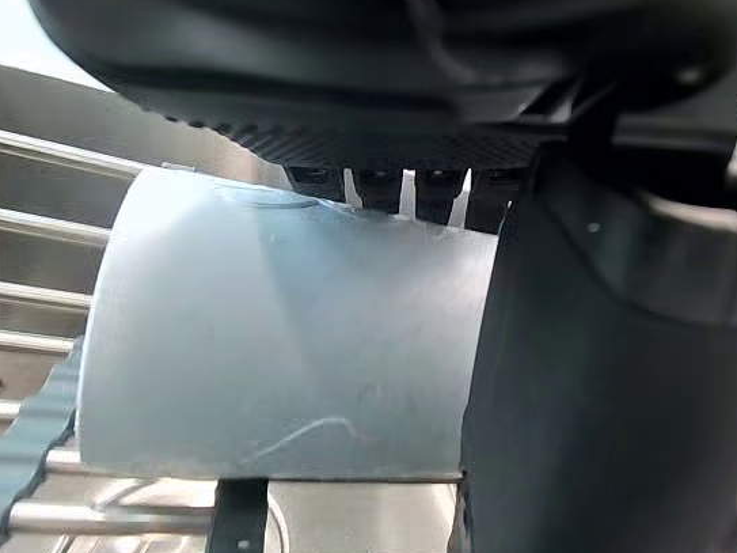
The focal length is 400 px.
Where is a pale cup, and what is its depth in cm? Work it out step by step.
Position in the image: (280, 340)
Edge pixels: (260, 477), (306, 197)
Size in the image = sqrt((306 - 260)^2 + (477 - 197)^2) = 284 px
Actual size ≈ 5.7 cm
Depth = focal length * actual size / size in the image = 400 * 5.7 / 284 = 8.0 cm
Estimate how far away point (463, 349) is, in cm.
8.5
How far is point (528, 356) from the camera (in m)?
0.060
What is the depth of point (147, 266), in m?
0.075
